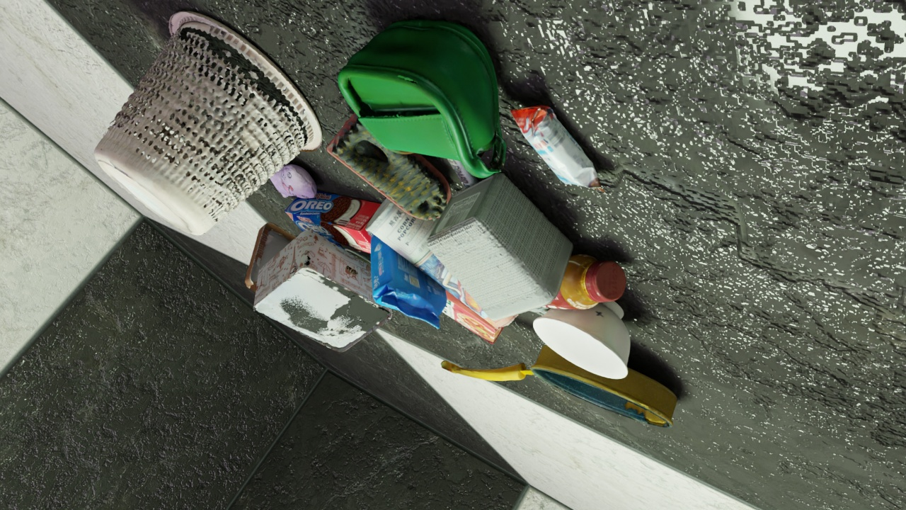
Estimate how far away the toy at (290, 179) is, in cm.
97.9
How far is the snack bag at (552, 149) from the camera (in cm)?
52.3
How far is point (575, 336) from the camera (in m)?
0.713
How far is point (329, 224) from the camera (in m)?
0.950
